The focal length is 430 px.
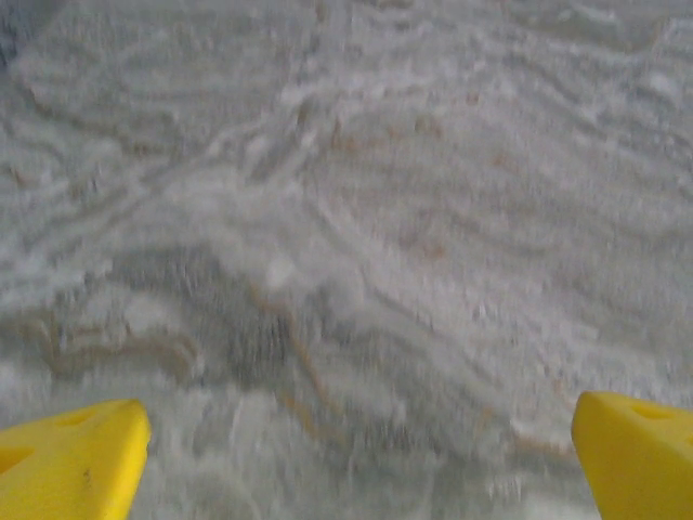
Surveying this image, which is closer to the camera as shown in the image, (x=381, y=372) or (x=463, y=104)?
(x=381, y=372)

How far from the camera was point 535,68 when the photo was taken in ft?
0.797

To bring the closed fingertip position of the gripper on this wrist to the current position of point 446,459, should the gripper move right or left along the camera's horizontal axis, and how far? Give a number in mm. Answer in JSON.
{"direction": "right", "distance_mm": 31}

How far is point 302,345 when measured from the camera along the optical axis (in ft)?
0.530

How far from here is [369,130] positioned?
0.217m

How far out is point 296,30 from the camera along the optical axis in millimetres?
258

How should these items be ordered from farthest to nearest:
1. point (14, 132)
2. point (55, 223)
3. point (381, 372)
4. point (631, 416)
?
point (14, 132) → point (55, 223) → point (381, 372) → point (631, 416)

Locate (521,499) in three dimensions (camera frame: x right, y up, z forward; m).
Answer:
(0.055, -0.078, 0.137)

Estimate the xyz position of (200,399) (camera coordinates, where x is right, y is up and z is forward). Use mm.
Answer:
(-54, -50, 151)

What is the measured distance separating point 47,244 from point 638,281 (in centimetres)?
25.3

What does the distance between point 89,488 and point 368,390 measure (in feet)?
0.312

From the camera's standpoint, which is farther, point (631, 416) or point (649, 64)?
point (649, 64)

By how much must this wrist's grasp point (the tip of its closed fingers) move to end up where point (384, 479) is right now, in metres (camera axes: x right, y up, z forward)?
(0.010, -0.037, 0.047)

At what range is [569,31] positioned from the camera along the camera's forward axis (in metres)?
0.261

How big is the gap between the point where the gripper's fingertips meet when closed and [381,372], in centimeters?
6.5

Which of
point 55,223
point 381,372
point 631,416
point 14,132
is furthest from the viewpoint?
point 14,132

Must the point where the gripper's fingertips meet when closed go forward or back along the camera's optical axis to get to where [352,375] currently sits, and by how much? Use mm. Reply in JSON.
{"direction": "forward", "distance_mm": 63}

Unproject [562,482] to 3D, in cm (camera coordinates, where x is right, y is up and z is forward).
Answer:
(7.0, -7.4, 14.0)

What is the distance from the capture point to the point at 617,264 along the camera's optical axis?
0.592 ft

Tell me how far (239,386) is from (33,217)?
4.98 inches

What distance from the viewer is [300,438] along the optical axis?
0.145 meters

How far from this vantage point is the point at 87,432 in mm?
75

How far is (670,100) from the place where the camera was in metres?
0.231

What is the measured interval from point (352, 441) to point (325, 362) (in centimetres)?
2.9

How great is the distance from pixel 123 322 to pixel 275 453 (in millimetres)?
79

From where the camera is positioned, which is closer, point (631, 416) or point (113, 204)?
point (631, 416)
